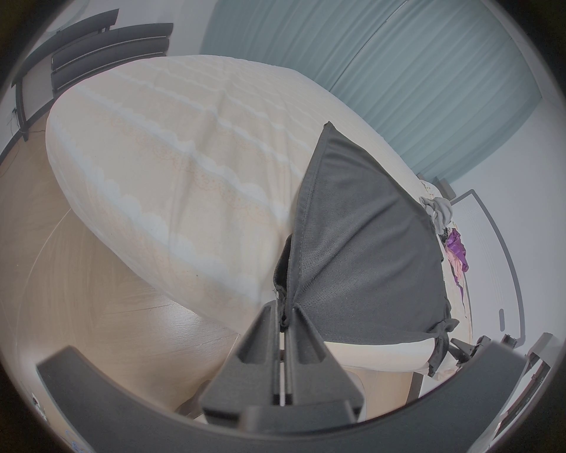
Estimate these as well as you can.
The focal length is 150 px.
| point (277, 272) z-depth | 11.7cm. |
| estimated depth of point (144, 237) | 9.2cm. |
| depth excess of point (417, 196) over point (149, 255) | 51.5cm. |
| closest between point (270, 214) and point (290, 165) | Point (270, 214). |
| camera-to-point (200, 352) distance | 35.5cm. |
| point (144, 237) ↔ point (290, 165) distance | 17.3cm. |
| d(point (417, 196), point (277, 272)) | 87.1cm. |
